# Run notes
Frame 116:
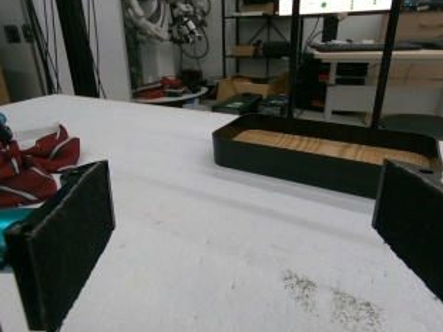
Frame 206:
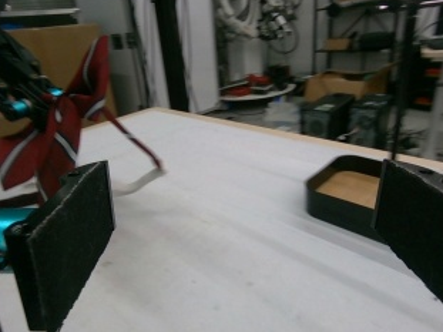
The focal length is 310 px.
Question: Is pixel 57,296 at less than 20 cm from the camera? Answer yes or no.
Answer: yes

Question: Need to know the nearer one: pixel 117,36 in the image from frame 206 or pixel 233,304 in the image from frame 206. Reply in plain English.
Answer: Pixel 233,304 in the image from frame 206 is closer.

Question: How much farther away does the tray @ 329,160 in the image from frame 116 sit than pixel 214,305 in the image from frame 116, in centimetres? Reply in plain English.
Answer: 9.5 cm more distance.

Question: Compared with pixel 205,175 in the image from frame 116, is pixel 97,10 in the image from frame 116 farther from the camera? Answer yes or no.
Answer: yes

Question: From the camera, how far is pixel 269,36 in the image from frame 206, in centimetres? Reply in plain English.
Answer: That's 281.4 cm.

